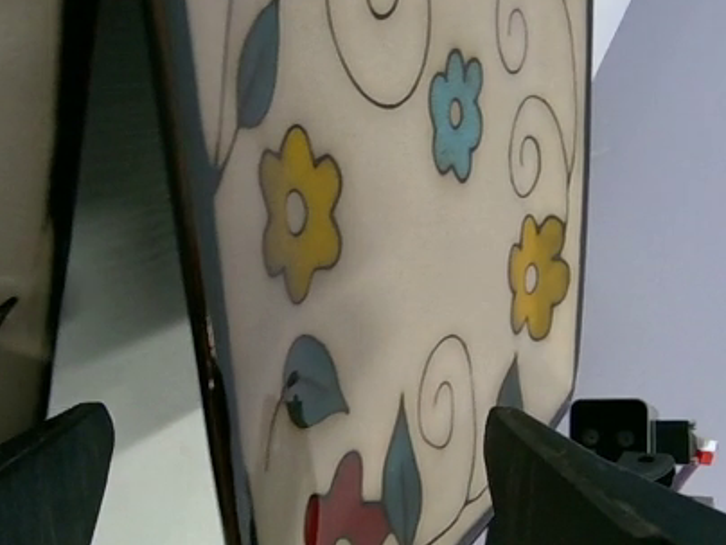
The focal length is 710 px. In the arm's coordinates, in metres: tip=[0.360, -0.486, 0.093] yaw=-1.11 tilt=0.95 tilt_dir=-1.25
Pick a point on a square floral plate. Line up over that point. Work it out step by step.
Square floral plate: pixel (376, 51)
Going straight down, the gripper lands at: (296, 411)
Gap right in the picture ~ 0.069 m
Gap up in the picture ~ 0.037 m
Picture right, in the arm's axes = (cos(yaw), sin(yaw)) = (cos(-1.11), sin(-1.11)) = (0.445, -0.896)
Picture up, in the arm's axes = (-sin(yaw), cos(yaw)) = (0.896, 0.445)
Move = gap right * picture right + gap up * picture up = 0.069 * (0.445, -0.896) + 0.037 * (0.896, 0.445) = (0.064, -0.045) m
Target = tip + move = (0.360, -0.486) + (0.064, -0.045) = (0.424, -0.531) m
Distance to move = sqrt(0.064**2 + (-0.045)**2) = 0.078 m
Lined up to begin with (within 0.02 m)? 0.078 >= 0.02, so no
